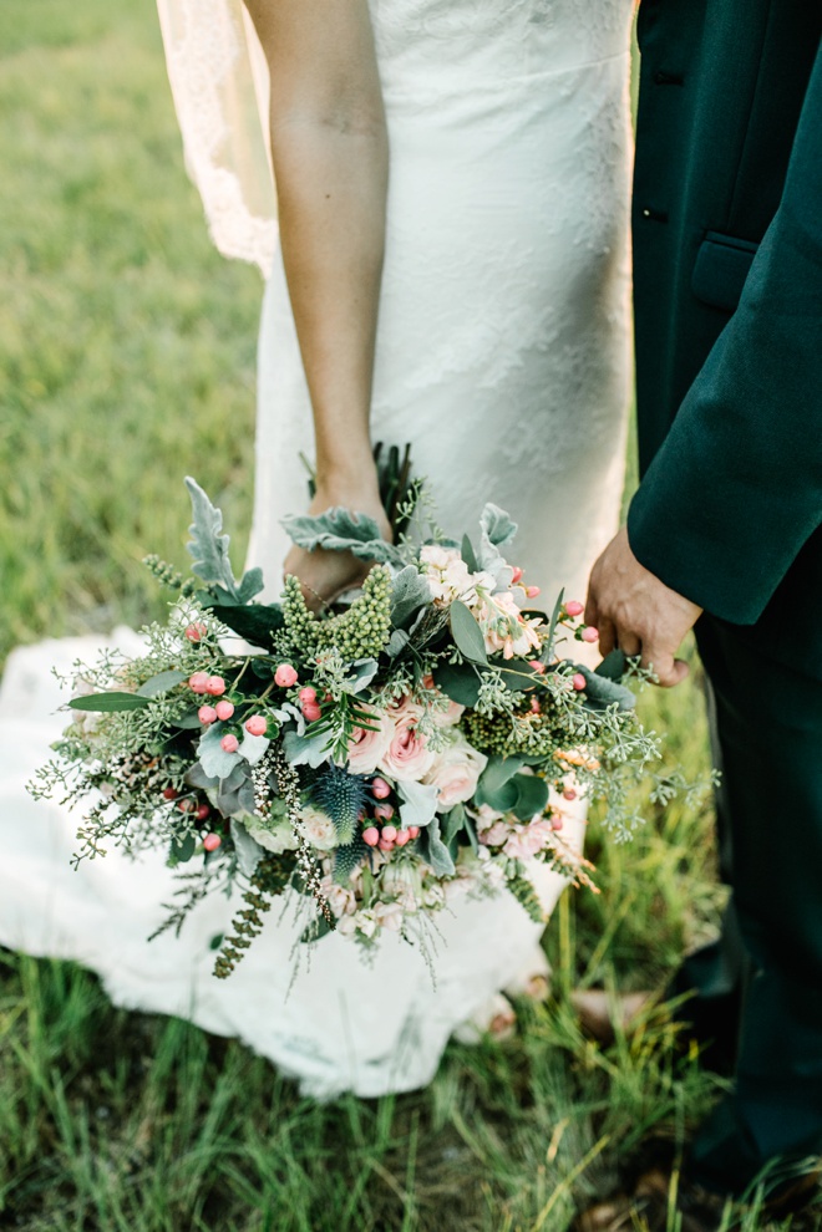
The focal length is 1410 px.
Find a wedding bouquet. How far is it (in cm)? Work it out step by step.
Location: (353, 733)
Opposite edges: (44, 768), (632, 713)
Size in the image = √((632 - 44)² + (768 - 713)²) = 591 px
Actual size ≈ 39.8 cm
Depth = focal length · actual size / size in the image = 1410 · 39.8 / 591 = 95.0 cm
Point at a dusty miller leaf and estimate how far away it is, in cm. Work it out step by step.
Location: (341, 535)
Opposite edges: (282, 519), (401, 556)
Size in the image = √((401 - 282)² + (556 - 519)²) = 125 px
Actual size ≈ 9.3 cm
Depth = focal length · actual size / size in the image = 1410 · 9.3 / 125 = 104.9 cm
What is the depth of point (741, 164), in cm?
92.9
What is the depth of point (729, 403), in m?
0.904
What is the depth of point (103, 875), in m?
1.480
